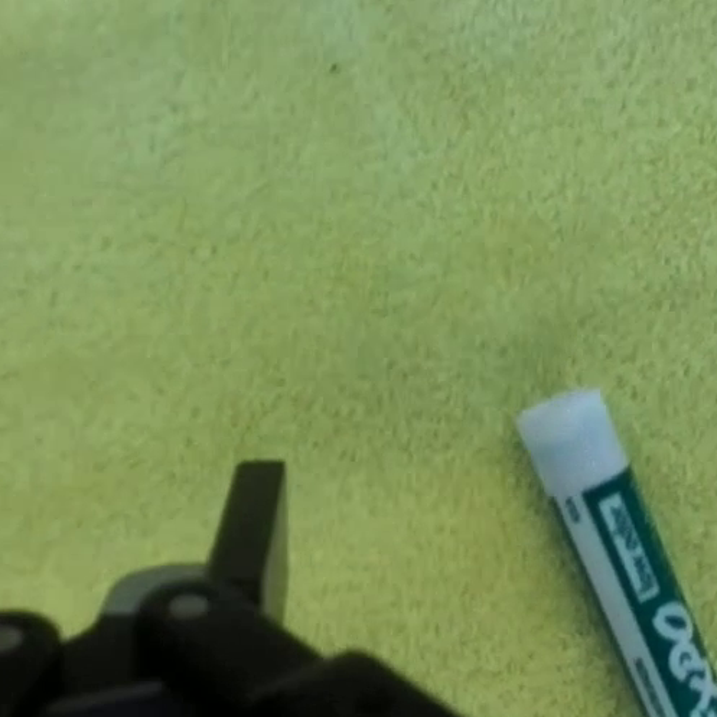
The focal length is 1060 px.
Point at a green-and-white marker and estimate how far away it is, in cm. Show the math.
Pixel: (564, 427)
Endpoints: (592, 586), (663, 555)
Size in the image = √((663 − 592)² + (586 − 555)²) = 77 px
Real size ≈ 1.5 cm
Distance from the camera = focal length × real size / size in the image = 1060 × 1.5 / 77 = 20.6 cm
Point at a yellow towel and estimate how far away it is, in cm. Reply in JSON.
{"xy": [372, 132], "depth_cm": 22.0}
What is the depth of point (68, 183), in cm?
21.7
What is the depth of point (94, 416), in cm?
21.9
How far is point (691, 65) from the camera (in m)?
0.225
